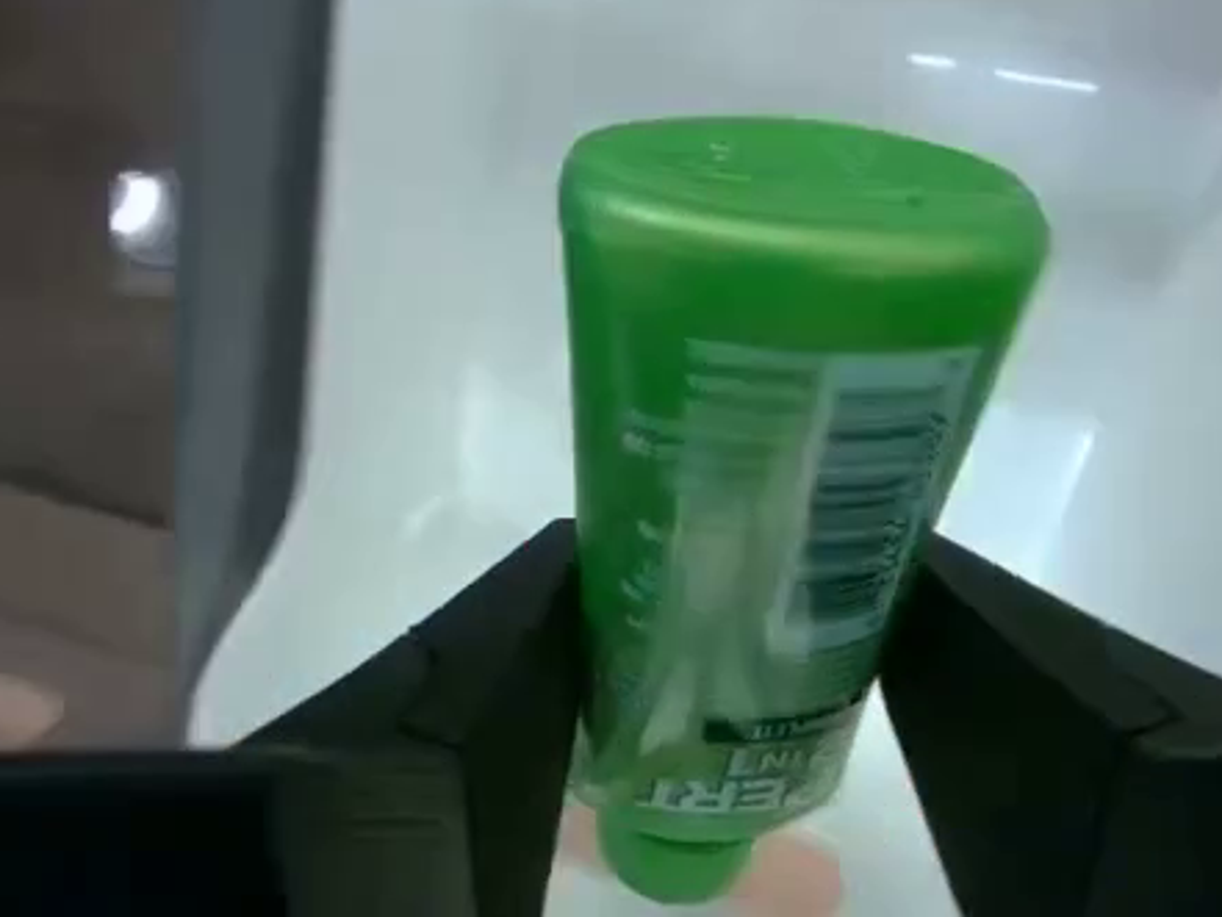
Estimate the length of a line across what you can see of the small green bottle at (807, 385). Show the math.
Physical size ≈ 6.7 cm
Edges: (802, 121), (816, 808)
Size in pixels = sqrt((816 - 802)^2 + (808 - 121)^2) = 687 px
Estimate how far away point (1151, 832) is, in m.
0.06
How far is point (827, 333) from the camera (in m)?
0.06
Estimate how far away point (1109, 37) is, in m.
0.15
